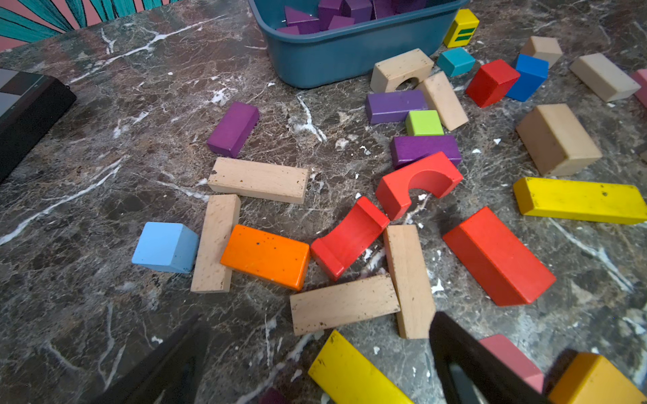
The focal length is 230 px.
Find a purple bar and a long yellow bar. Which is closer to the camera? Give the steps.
Purple bar: at (225, 142), depth ≈ 22.6 cm
Long yellow bar: at (547, 198), depth ≈ 19.2 cm
Comparison: 19.2 < 22.6
Closer to the camera: long yellow bar
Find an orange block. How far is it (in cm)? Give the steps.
Position in the image: (259, 253)
Endpoints: (228, 243), (307, 269)
Apparent span = sqrt((307 - 228)^2 + (269 - 243)^2) = 83 px
True span ≈ 6.0 cm
Distance from the camera = focal length * true span / apparent span = 230 * 6.0 / 83 = 16.6 cm
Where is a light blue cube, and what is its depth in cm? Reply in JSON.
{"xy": [167, 246], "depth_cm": 16.5}
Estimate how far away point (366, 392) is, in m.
0.138
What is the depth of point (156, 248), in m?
0.164
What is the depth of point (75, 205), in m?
0.215
